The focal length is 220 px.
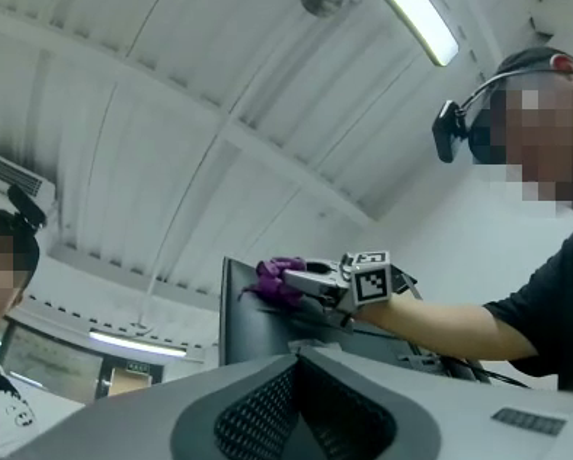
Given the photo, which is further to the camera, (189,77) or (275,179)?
(275,179)

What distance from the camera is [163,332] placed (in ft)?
8.512

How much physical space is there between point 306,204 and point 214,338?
2400 mm

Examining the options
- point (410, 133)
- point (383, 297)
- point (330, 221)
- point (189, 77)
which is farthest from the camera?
point (330, 221)

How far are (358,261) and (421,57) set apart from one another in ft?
5.846

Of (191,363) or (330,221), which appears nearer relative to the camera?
(330,221)

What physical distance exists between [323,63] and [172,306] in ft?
8.722

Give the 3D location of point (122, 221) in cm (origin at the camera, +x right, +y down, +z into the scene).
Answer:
(-143.6, -8.7, 168.9)

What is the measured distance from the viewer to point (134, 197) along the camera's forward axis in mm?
1578

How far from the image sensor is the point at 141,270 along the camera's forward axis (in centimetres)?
206.5

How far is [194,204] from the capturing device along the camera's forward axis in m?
1.718

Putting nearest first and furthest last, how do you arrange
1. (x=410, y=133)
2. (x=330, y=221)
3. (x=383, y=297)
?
1. (x=383, y=297)
2. (x=410, y=133)
3. (x=330, y=221)

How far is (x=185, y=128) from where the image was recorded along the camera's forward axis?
53.36 inches

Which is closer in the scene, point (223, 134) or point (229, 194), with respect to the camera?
point (223, 134)

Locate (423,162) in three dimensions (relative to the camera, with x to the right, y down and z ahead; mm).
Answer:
(1207, -617, 1703)

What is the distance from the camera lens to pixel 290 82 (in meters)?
1.277

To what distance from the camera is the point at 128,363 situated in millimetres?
2715

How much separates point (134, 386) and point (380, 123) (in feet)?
15.026

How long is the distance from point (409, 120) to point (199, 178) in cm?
169.6

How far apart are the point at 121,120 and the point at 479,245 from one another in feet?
8.307

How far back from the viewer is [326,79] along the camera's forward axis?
1289mm

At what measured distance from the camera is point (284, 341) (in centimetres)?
33.2

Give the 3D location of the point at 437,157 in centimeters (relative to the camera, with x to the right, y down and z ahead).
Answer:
(128.5, -64.1, 161.3)
